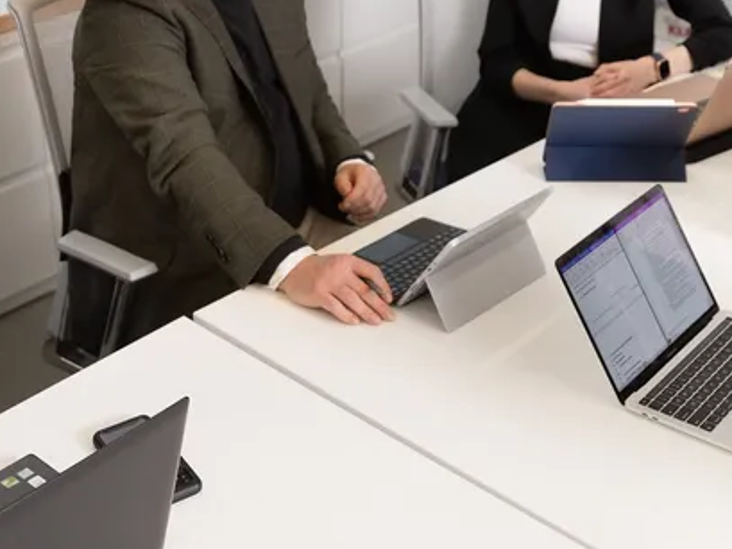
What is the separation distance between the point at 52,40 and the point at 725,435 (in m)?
1.34

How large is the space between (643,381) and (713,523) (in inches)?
11.0

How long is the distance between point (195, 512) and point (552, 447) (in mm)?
446

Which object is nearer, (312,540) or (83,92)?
(312,540)

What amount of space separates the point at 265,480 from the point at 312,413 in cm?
14

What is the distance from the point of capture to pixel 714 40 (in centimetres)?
306

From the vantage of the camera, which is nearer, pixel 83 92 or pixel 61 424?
pixel 61 424

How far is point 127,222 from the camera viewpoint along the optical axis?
2.47 meters

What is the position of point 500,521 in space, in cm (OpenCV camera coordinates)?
(16, 29, 163)

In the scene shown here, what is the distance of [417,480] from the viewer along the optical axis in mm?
1698

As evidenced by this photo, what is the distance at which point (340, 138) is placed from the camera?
108 inches

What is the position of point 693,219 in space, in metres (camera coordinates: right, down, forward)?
(0.54, -0.09, 2.30)

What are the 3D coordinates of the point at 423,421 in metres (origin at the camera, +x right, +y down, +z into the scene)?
(0.07, 0.19, 1.80)

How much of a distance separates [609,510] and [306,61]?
1302 millimetres

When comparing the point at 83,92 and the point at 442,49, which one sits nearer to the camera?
the point at 83,92

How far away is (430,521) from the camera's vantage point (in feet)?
5.35

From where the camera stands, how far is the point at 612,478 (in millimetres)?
1698

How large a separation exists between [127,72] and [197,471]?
0.83 m

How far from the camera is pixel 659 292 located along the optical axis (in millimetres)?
1903

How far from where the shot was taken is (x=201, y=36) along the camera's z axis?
7.89 ft

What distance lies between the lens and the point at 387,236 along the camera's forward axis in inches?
87.9

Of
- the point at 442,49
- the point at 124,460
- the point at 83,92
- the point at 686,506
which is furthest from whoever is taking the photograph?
the point at 442,49

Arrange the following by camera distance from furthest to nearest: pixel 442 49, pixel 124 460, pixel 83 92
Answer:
pixel 442 49
pixel 83 92
pixel 124 460
